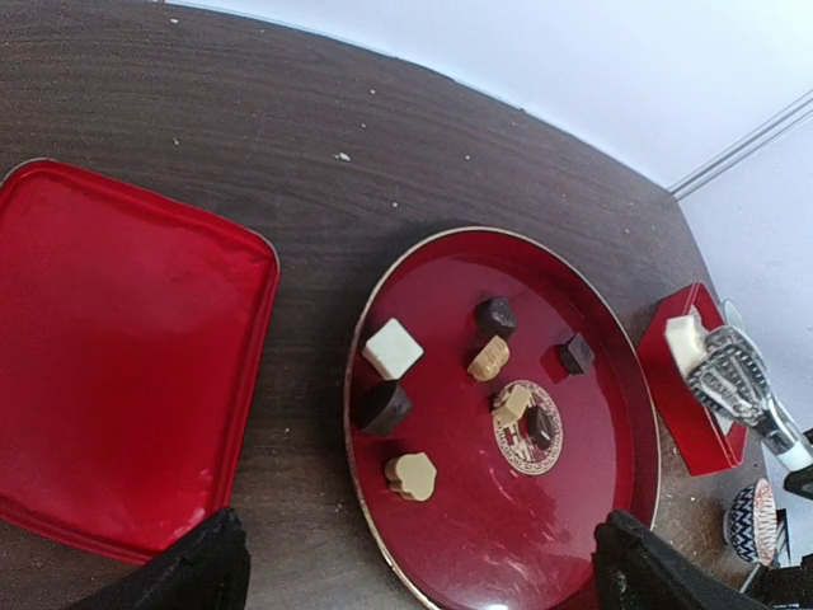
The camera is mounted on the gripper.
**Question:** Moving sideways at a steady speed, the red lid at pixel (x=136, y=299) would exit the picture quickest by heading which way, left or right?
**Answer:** left

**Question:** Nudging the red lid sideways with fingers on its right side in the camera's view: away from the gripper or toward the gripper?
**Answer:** away from the gripper

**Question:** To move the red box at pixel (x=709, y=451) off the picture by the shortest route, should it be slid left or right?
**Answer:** right

